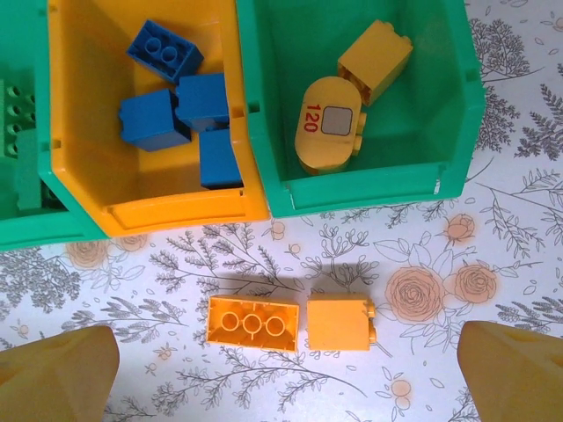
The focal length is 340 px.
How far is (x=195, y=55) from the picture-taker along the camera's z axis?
262 mm

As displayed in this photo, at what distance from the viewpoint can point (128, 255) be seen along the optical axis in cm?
27.8

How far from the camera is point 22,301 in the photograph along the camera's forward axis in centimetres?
28.9

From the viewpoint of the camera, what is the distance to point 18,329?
28.8 centimetres

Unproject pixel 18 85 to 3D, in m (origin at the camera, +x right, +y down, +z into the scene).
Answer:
(-0.236, -0.111, 0.301)

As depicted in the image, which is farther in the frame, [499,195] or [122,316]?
[122,316]

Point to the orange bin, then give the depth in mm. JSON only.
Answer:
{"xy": [149, 211], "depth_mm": 231}

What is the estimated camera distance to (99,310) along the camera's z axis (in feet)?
0.910

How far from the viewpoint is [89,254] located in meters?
0.283

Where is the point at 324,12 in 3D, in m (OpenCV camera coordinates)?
(0.031, -0.154, 0.265)

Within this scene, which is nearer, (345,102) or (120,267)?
(345,102)

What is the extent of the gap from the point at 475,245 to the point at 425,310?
0.187ft

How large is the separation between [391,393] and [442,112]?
0.190m

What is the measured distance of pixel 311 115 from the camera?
8.90 inches

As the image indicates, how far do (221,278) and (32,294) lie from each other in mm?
168

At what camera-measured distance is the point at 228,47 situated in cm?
19.3

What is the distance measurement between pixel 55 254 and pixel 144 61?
0.578 feet

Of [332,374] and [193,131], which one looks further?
[193,131]
